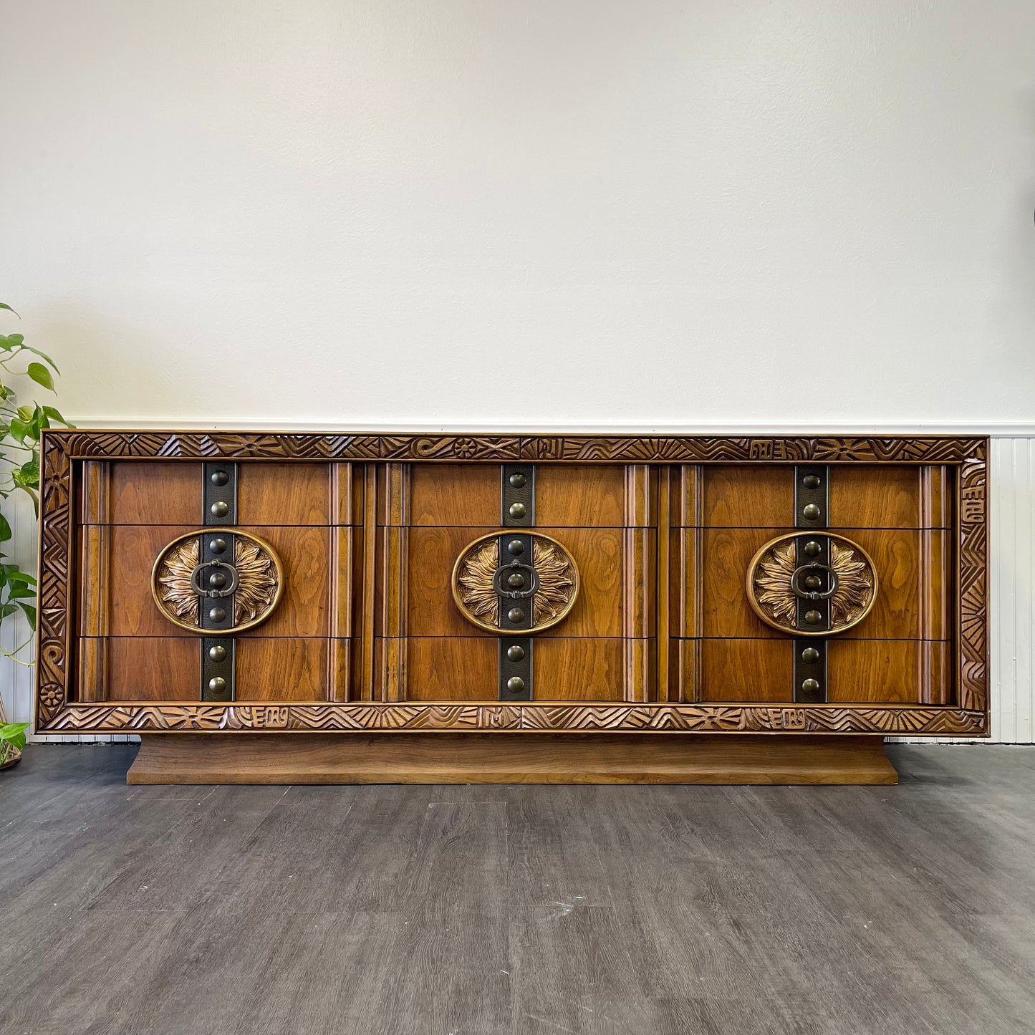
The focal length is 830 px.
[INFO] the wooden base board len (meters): 1.63
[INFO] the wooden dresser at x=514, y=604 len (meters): 2.00
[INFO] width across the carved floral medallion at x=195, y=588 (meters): 0.28
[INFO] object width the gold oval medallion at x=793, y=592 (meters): 0.27
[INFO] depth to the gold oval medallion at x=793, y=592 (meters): 1.76
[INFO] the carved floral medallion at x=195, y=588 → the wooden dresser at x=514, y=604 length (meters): 0.67
